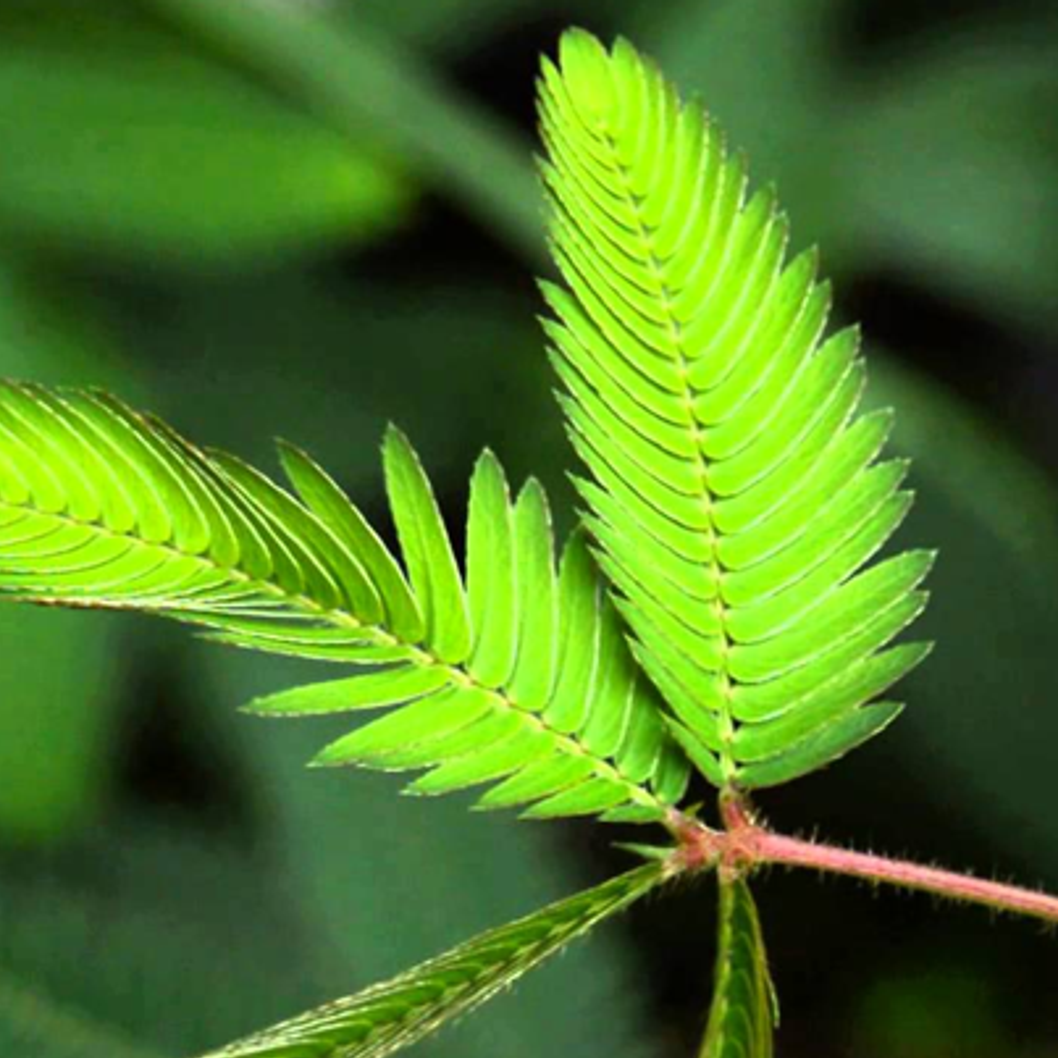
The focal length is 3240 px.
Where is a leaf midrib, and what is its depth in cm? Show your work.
Location: (697, 442)
Endpoints: (613, 127), (733, 778)
Apparent size = √((733 − 613)² + (778 − 127)²) = 662 px
True size ≈ 3.6 cm
Depth = focal length × true size / apparent size = 3240 × 3.6 / 662 = 17.6 cm
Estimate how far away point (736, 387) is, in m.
0.171
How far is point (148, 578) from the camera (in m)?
0.164
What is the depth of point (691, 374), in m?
0.170
